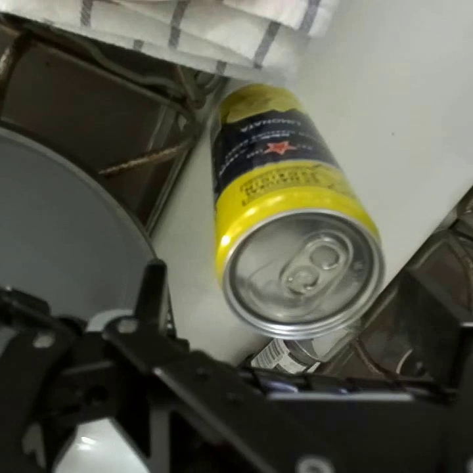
Depth to the can at x=298, y=250, please.
A. 6 inches
B. 4 inches
=> A
Tell me the width of the can at x=298, y=250 in the real world.
A. 3 inches
B. 6 inches
C. 2 inches
D. 1 inch
=> C
